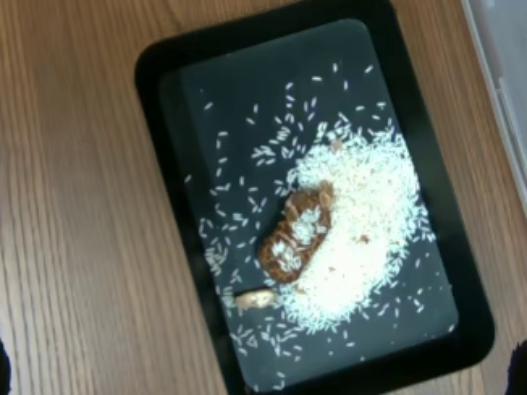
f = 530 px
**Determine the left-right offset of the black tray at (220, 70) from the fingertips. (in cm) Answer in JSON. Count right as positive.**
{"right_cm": -3.0}

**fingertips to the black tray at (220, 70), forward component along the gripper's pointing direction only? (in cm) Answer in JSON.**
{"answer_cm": 31.9}

